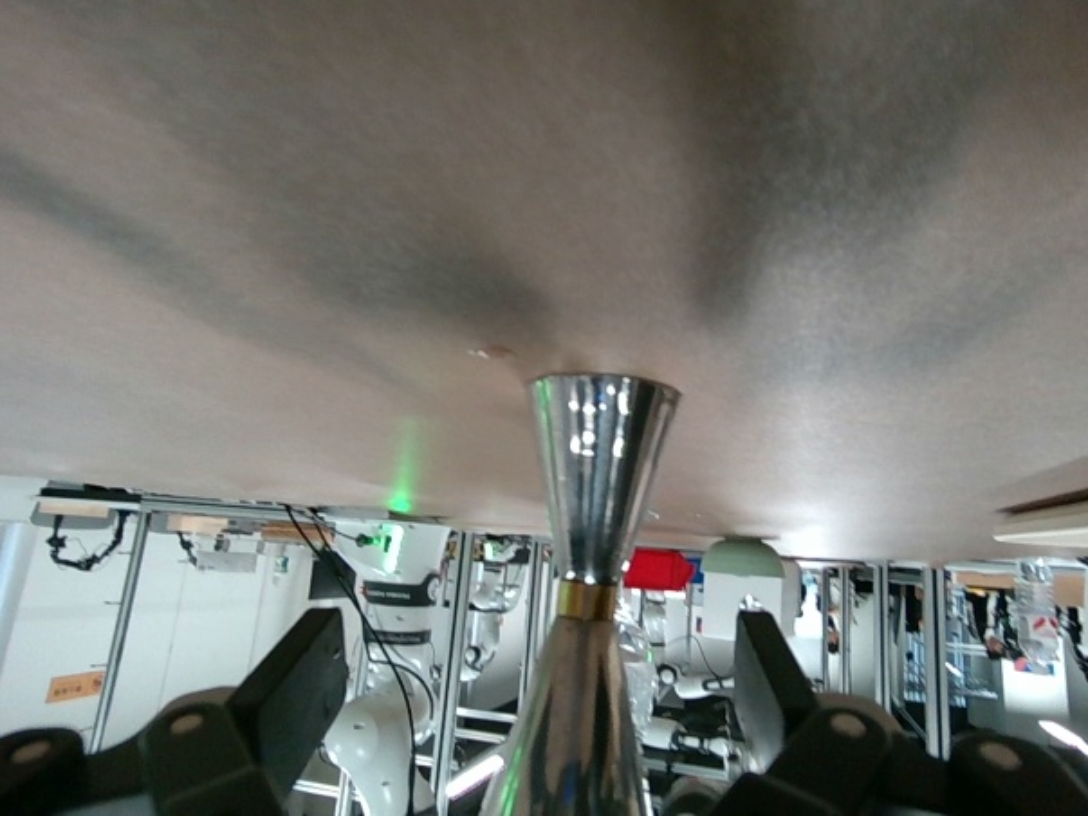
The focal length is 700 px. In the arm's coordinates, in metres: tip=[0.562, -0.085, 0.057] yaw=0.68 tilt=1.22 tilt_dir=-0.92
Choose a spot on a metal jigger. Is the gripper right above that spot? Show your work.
Metal jigger: at (571, 757)
Going straight down, the gripper lands at: (539, 654)
Gap right in the picture ≈ 0.009 m
Gap up in the picture ≈ 0.012 m, after correcting for the viewing angle (in raw pixels, the point is below the landing spot)
Picture right, in the arm's axes = (cos(yaw), sin(yaw)) = (cos(0.68), sin(0.68)) = (0.778, 0.629)
Picture up, in the arm's axes = (-sin(yaw), cos(yaw)) = (-0.629, 0.778)
Move = gap right × picture right + gap up × picture up = 0.009 × (0.778, 0.629) + 0.012 × (-0.629, 0.778) = (-0.001, 0.015) m
Goal = tip + move = (0.562, -0.085) + (-0.001, 0.015) = (0.561, -0.070) m
Length of the move = √((-0.001)² + 0.015²) = 0.015 m
Lined up (within 0.02 m)? 0.015 < 0.02, so yes
